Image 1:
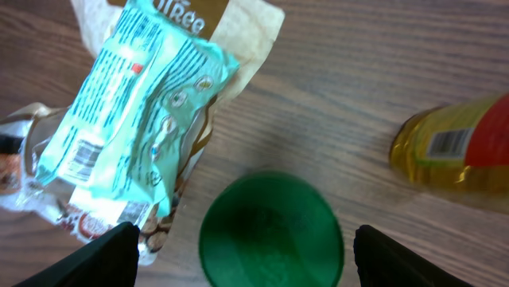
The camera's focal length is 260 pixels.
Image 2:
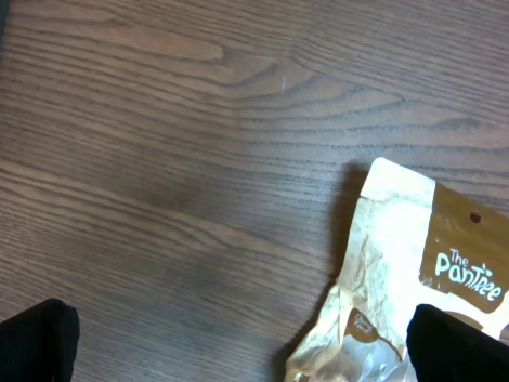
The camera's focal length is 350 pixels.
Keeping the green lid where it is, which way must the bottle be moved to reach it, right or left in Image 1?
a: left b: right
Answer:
a: left
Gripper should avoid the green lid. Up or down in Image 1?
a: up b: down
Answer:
a: up
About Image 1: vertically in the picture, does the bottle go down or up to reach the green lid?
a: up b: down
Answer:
b: down
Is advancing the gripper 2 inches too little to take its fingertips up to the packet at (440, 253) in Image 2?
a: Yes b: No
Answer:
a: Yes
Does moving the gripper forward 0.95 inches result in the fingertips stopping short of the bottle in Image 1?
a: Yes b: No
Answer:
a: Yes
